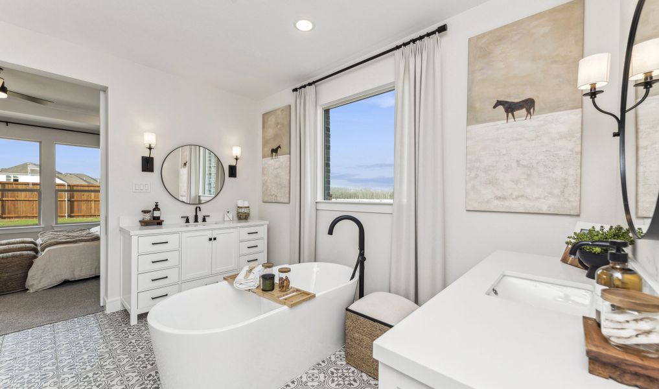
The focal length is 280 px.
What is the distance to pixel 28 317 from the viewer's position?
102 inches

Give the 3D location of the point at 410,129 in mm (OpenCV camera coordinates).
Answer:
(678, -545, 2316)

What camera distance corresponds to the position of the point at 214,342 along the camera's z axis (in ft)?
4.58

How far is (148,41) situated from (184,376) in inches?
108

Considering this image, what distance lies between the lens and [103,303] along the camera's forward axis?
113 inches

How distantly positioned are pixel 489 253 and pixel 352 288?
104cm

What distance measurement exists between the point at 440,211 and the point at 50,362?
3.02 metres

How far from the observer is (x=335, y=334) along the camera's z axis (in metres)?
2.08

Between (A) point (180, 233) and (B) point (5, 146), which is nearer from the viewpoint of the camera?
(A) point (180, 233)

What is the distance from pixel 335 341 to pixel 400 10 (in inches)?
99.9

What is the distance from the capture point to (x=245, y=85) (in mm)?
3566

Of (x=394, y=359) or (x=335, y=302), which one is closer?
(x=394, y=359)

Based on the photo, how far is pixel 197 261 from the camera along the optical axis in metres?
2.93

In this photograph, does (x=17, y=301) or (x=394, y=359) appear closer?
(x=394, y=359)

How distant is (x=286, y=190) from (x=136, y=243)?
1.68 m

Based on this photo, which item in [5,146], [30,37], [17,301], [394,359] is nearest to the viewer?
[394,359]

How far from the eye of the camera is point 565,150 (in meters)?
1.68

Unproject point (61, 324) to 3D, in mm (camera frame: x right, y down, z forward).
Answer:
(-2412, 1168, 2486)

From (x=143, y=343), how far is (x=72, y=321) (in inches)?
38.5

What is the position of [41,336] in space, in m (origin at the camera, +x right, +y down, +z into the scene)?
(-2.37, 1.17, 2.27)

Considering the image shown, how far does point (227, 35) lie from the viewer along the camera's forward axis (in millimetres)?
2434

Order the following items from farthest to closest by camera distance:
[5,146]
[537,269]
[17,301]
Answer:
[5,146] → [17,301] → [537,269]

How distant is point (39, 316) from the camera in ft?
8.64
